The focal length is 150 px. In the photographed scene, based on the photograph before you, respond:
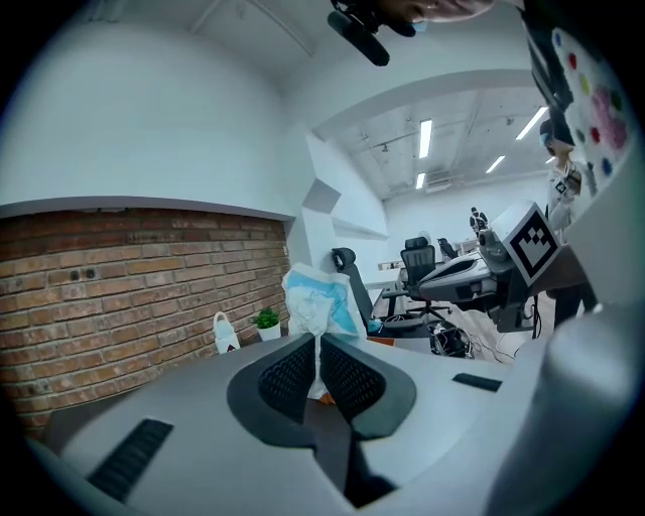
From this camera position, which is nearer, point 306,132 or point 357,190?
point 306,132

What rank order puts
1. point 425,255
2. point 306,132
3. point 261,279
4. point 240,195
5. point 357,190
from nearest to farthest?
point 240,195, point 261,279, point 306,132, point 425,255, point 357,190

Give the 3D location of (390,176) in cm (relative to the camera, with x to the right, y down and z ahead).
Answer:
(216.9, -253.7, 414.5)

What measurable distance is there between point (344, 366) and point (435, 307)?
2.476 metres

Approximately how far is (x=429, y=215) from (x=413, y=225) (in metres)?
0.672

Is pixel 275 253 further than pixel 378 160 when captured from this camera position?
No

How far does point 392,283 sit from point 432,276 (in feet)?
4.577

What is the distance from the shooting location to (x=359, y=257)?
252.6 centimetres

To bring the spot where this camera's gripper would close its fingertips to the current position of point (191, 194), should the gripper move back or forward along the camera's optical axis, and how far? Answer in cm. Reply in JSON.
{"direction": "forward", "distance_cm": 36.8}

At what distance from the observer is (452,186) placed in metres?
3.994

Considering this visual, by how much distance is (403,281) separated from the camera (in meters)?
1.907

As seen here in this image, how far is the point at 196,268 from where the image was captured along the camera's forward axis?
22.64 inches

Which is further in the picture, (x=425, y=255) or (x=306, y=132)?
(x=425, y=255)

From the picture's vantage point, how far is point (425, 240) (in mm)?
2069

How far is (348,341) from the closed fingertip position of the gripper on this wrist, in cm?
2.0

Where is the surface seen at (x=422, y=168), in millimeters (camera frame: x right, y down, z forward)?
(3151, -2770, 3768)

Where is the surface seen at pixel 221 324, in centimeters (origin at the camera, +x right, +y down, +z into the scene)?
(-37.3, 24.7, 48.3)

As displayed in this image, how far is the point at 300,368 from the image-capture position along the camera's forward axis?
0.286 ft

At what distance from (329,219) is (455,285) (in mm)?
1224

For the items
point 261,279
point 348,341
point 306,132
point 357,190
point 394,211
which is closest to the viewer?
point 348,341

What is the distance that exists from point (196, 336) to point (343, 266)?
950mm

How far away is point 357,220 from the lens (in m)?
2.239

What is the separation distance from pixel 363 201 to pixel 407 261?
5.008ft

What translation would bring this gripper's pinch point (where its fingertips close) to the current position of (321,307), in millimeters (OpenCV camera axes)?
(-7, -15, 3)

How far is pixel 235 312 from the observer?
696mm

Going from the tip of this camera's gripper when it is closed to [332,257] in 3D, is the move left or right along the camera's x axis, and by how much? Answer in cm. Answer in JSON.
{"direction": "right", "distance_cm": 8.4}

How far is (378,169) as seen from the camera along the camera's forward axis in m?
3.610
